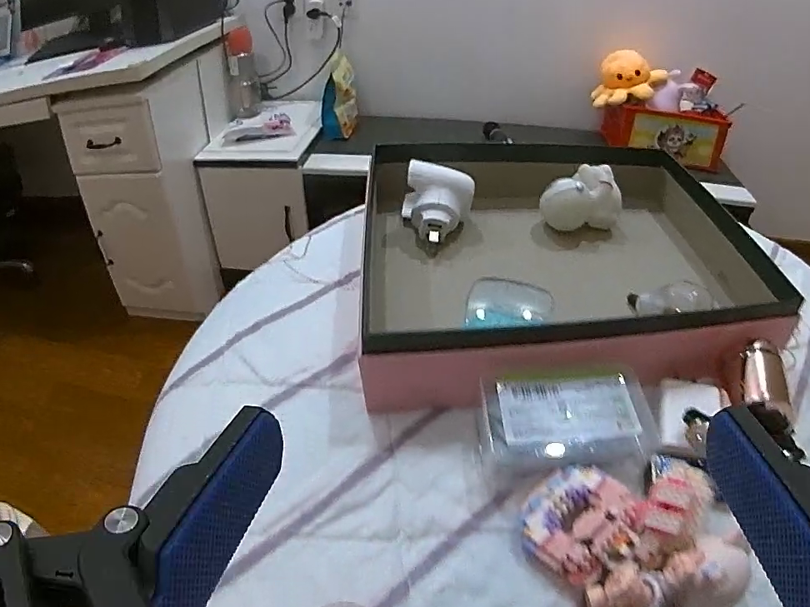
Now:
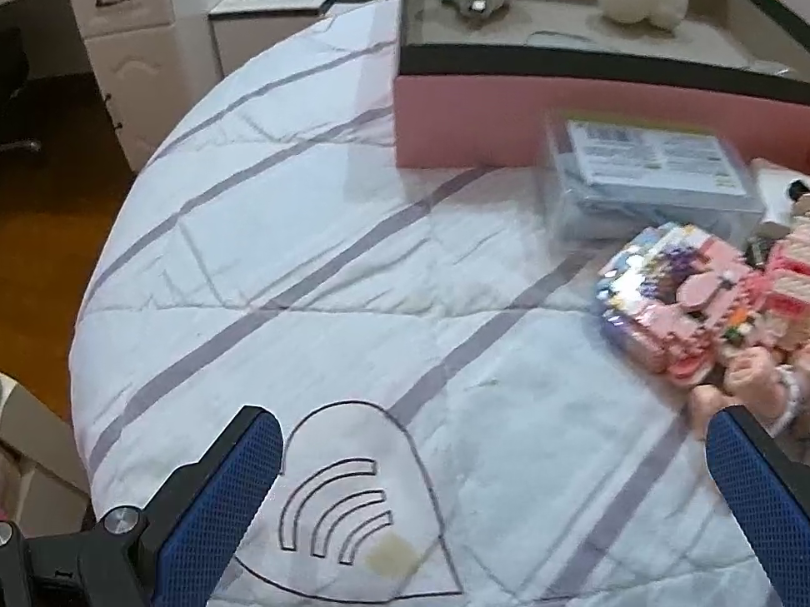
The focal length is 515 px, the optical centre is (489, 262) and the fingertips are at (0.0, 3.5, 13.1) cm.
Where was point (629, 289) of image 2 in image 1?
[539, 524]
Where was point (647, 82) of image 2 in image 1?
[566, 340]
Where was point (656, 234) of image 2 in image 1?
[562, 477]
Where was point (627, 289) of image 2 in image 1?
[537, 524]
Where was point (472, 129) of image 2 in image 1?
[425, 386]
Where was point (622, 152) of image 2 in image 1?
[539, 409]
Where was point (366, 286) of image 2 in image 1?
[350, 519]
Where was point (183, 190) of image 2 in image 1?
[200, 425]
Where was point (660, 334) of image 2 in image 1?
[559, 557]
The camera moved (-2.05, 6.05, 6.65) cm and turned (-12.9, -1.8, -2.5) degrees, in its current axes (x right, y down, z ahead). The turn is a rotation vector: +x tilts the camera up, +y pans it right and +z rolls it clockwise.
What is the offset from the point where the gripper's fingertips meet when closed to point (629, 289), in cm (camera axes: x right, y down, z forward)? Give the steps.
In image 1: (539, 524)
Lens distortion: too large to triangulate
Depth ≈ 16.6 cm
Right of the camera = (x − centre x) × depth ÷ focal length = (629 − 489) × 16.6 ÷ 515 = 4.5 cm
Down from the camera = (y − centre y) × depth ÷ focal length = (289 − 262) × 16.6 ÷ 515 = 0.9 cm
Offset = (right, down, depth) − fingertips = (4.5, 0.9, 16.6) − (0.0, 3.5, 13.1) = (4.5, -2.6, 3.5) cm
Between the fingers? no
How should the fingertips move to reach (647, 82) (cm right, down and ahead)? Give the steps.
In image 1: (566, 340)
Lens distortion: too large to triangulate
Depth ≈ 20.4 cm
Right of the camera ≈ 6.7 cm
Down from the camera ≈ -7.7 cm
Offset = (right, down, depth) − fingertips = (6.7, -7.7, 20.4) − (0.0, 3.5, 13.1) = (6.7, -11.2, 7.3) cm
Between the fingers? no
